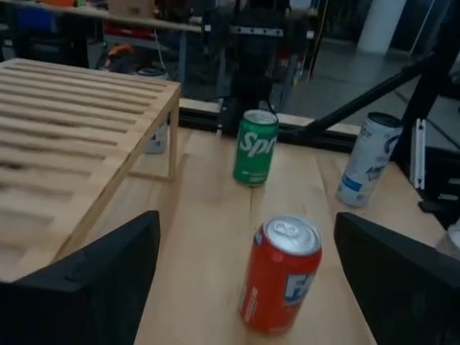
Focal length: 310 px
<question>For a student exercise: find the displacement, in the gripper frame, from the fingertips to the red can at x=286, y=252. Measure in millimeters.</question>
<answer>Seen from the gripper's frame, the fingertips reach the red can at x=286, y=252 by moving 39 millimeters right, 96 millimeters down and 130 millimeters forward.</answer>
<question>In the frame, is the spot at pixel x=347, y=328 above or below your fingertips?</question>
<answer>In the frame, the spot at pixel x=347, y=328 is below the fingertips.</answer>
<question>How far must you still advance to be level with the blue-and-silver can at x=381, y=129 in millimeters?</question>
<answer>Moving straight along its axis, the tool tip reaches the level of the blue-and-silver can at x=381, y=129 after 370 millimeters.</answer>
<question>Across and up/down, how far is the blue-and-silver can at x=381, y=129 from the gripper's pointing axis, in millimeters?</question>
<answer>To center the blue-and-silver can at x=381, y=129 on the tool axis, the gripper moves 223 millimeters right and 39 millimeters down.</answer>
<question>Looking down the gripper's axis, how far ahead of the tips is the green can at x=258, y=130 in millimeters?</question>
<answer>Along the gripper's pointing direction, the green can at x=258, y=130 lies ahead of the fingertips by 391 millimeters.</answer>
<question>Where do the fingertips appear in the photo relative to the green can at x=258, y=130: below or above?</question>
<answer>In the photo, the fingertips are below the green can at x=258, y=130.</answer>
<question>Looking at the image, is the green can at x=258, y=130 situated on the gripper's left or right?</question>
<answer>To reach the green can at x=258, y=130, the hand has to go right.</answer>
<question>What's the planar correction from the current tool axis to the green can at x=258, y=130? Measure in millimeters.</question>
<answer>The alignment correction needed for the green can at x=258, y=130 in the end effector's frame is 37 millimeters right and 46 millimeters down.</answer>
